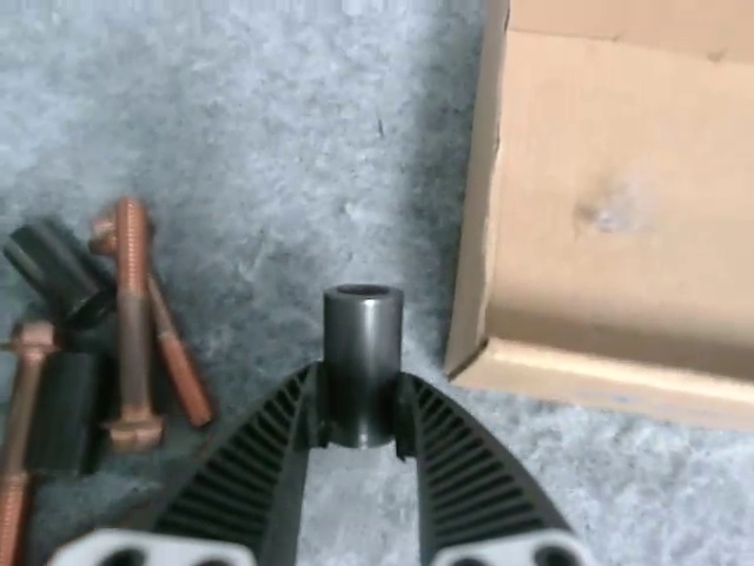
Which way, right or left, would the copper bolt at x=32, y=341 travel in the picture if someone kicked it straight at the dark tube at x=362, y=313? right
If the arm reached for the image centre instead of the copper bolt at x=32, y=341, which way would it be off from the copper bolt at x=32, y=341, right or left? right
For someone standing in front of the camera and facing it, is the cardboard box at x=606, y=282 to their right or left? left
